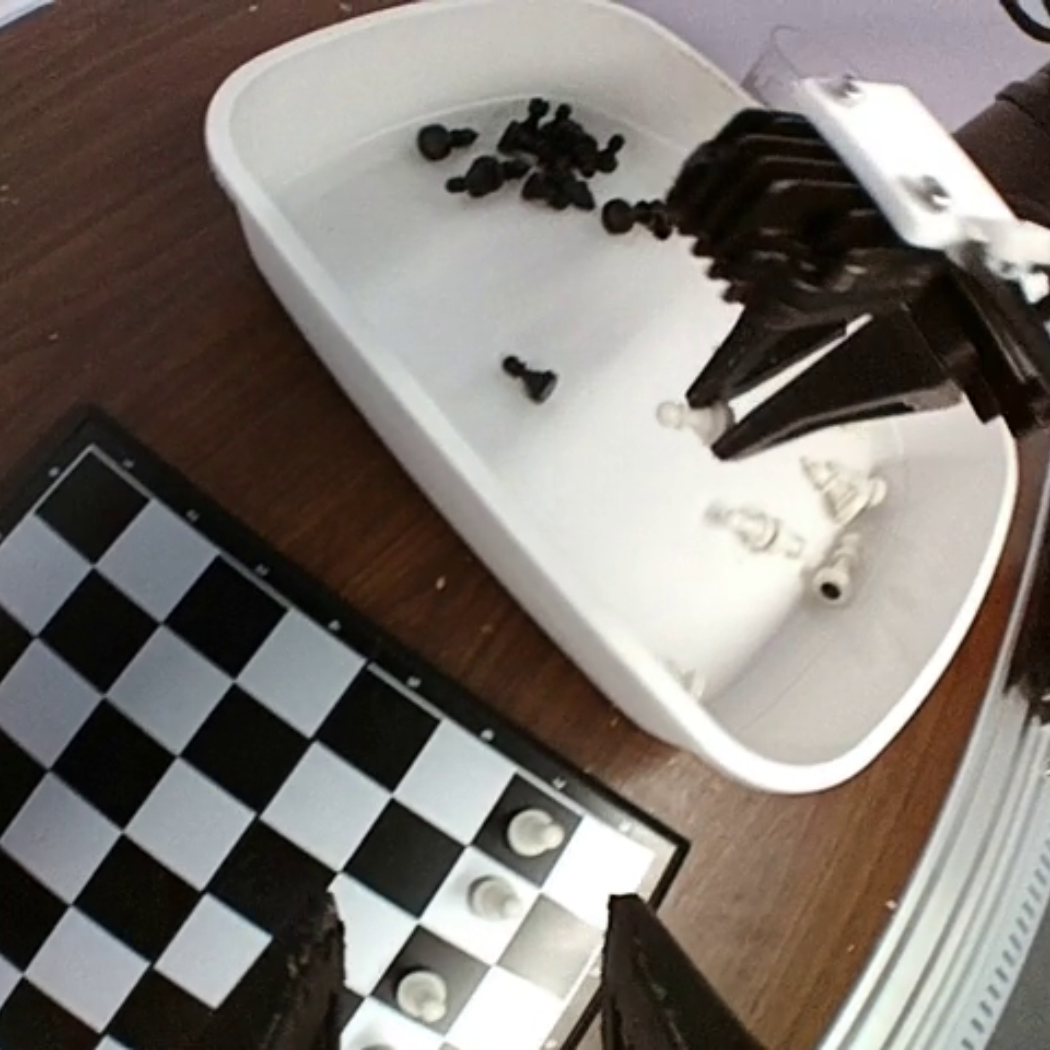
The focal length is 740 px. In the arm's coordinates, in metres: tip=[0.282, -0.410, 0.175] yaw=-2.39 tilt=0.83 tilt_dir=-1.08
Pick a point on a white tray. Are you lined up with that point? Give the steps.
White tray: at (412, 285)
Where the gripper would land if lowered vertically: (352, 862)
Offset right in the image: about 0.011 m
Offset up in the image: about 0.239 m
Image right, in the arm's axes = (cos(yaw), sin(yaw)) = (cos(-2.39), sin(-2.39)) = (-0.731, -0.683)
Image up, in the arm's axes = (-sin(yaw), cos(yaw)) = (0.683, -0.731)
Move = offset right * image right + offset up * image up = 0.011 * (-0.731, -0.683) + 0.239 * (0.683, -0.731) = (0.155, -0.182) m
Goal = tip + move = (0.282, -0.410) + (0.155, -0.182) = (0.437, -0.592) m
Length of the move = sqrt(0.155^2 + (-0.182)^2) = 0.239 m
Lined up (within 0.02 m)? 0.239 >= 0.02, so no
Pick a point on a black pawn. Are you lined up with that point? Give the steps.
Black pawn: at (539, 381)
Where the gripper would land if lowered vertically: (352, 862)
Offset right in the image: about 0.068 m
Offset up in the image: about 0.193 m
Image right, in the arm's axes = (cos(yaw), sin(yaw)) = (cos(-2.39), sin(-2.39)) = (-0.731, -0.683)
Image up, in the arm's axes = (-sin(yaw), cos(yaw)) = (0.683, -0.731)
Move = offset right * image right + offset up * image up = 0.068 * (-0.731, -0.683) + 0.193 * (0.683, -0.731) = (0.082, -0.188) m
Goal = tip + move = (0.282, -0.410) + (0.082, -0.188) = (0.364, -0.598) m
Length of the move = sqrt(0.082^2 + (-0.188)^2) = 0.205 m
Lined up (within 0.02 m)? 0.205 >= 0.02, so no
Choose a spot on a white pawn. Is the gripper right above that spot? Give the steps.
White pawn: at (532, 832)
Where the gripper would land if lowered vertically: (352, 862)
Offset right in the image: about 0.061 m
Offset up in the image: about 0.011 m
Image right, in the arm's axes = (cos(yaw), sin(yaw)) = (cos(-2.39), sin(-2.39)) = (-0.731, -0.683)
Image up, in the arm's axes = (-sin(yaw), cos(yaw)) = (0.683, -0.731)
Move = offset right * image right + offset up * image up = 0.061 * (-0.731, -0.683) + 0.011 * (0.683, -0.731) = (-0.037, -0.050) m
Goal = tip + move = (0.282, -0.410) + (-0.037, -0.050) = (0.245, -0.460) m
Length of the move = sqrt((-0.037)^2 + (-0.050)^2) = 0.062 m
Lined up (within 0.02 m)? 0.062 >= 0.02, so no
